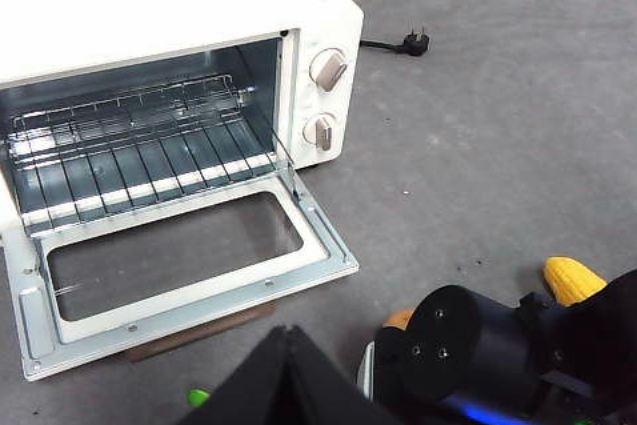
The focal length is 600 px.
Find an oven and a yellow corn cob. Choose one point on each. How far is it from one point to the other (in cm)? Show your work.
Oven: at (129, 131), depth ≈ 65.7 cm
Yellow corn cob: at (573, 283), depth ≈ 56.6 cm
Offset in the image plane ≈ 46.4 cm
Depth offset = 65.7 - 56.6 = 9.1 cm
Total distance = √(offset in the image plane² + depth offset²) = √(46.4² + 9.1²) = 47.3 cm
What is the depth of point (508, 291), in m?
0.60
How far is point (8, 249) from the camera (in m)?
0.54
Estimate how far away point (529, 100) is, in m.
0.81
